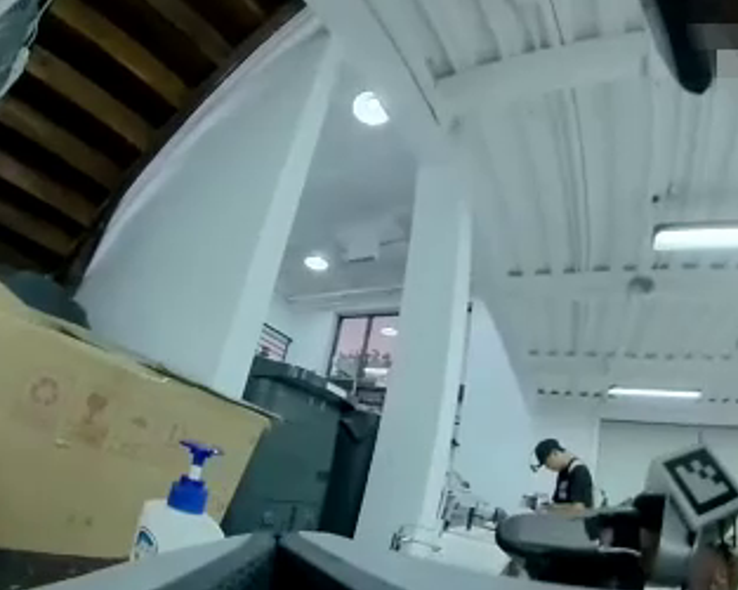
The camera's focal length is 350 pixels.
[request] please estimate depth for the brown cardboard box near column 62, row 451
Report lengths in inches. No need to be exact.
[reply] That's 11 inches.
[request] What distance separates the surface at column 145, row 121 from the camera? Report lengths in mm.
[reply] 1523 millimetres, roughly.
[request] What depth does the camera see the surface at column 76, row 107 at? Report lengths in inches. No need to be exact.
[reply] About 49 inches from the camera.
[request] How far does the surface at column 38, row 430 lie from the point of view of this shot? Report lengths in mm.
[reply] Looks like 255 millimetres.
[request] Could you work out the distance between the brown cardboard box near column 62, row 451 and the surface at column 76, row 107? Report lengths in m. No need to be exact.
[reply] Approximately 1.76 metres.
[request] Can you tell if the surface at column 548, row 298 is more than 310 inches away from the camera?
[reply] no
